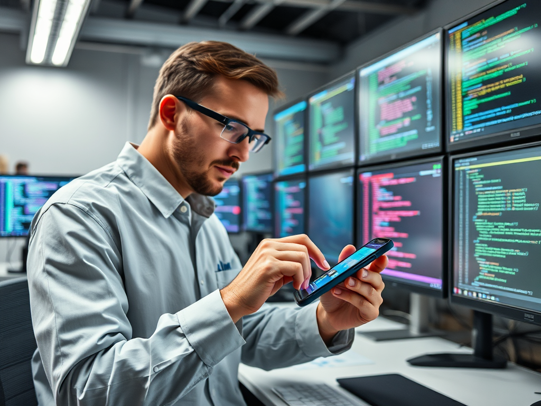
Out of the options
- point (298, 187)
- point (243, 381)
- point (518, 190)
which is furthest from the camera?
point (298, 187)

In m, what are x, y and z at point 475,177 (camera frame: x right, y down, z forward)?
(0.48, -0.06, 1.07)

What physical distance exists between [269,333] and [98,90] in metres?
3.52

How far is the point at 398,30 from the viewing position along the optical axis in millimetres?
3506

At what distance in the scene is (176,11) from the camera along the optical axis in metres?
4.10

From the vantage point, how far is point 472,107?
109cm

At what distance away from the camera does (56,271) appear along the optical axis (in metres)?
0.76

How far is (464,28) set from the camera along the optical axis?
1.11 m

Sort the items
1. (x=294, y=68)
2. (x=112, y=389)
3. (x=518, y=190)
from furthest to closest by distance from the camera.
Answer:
1. (x=294, y=68)
2. (x=518, y=190)
3. (x=112, y=389)

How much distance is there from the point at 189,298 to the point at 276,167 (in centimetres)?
132

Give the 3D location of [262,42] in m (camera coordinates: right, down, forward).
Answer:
(-0.07, -1.38, 3.91)

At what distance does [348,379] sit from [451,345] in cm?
49

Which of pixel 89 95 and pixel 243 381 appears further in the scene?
pixel 89 95

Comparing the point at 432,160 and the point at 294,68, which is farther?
the point at 294,68

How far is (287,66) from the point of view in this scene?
4.54 m

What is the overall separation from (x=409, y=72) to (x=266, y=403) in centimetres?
96

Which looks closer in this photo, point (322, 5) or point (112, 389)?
point (112, 389)

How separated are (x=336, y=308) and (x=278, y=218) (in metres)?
1.21

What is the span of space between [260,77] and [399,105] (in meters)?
0.52

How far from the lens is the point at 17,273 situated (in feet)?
8.45

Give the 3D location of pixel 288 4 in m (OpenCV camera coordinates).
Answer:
(0.13, -1.41, 3.23)

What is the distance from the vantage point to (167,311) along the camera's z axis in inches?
37.0

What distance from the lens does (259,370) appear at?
3.87ft
